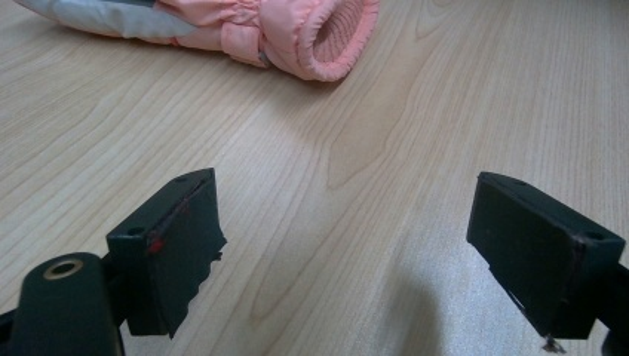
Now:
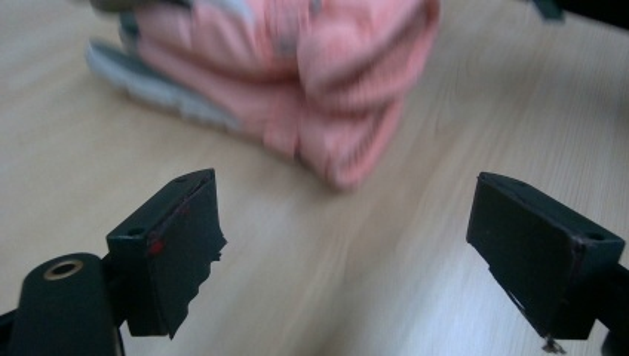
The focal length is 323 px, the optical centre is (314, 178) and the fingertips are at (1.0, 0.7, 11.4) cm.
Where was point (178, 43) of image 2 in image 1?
out of view
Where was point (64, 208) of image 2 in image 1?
out of view
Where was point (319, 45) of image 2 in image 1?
out of view
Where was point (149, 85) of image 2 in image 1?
[79, 3]
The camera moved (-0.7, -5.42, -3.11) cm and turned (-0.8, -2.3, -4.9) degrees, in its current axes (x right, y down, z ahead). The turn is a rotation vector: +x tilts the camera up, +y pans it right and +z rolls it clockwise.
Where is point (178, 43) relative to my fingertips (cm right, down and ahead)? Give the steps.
Match in image 1: out of view, so can't triangulate
Depth by eye ≈ 20.4 cm
Right of the camera = (x - centre x) * depth / focal length = (178 - 314) * 20.4 / 323 = -8.6 cm
Down from the camera = (y - centre y) * depth / focal length = (43 - 178) * 20.4 / 323 = -8.5 cm
Offset = (right, down, depth) - fingertips = (-8.6, -8.5, 20.4) - (1.0, 0.7, 11.4) = (-9.6, -9.2, 9.0) cm
Between the fingers? no
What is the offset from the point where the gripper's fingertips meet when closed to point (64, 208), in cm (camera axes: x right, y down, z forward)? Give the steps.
Match in image 1: out of view, so can't triangulate
Depth by eye ≈ 18.9 cm
Right of the camera ≈ -14.8 cm
Down from the camera ≈ 1.8 cm
Offset = (right, down, depth) - fingertips = (-14.8, 1.8, 18.9) - (1.0, 0.7, 11.4) = (-15.8, 1.1, 7.5) cm
Between the fingers? no
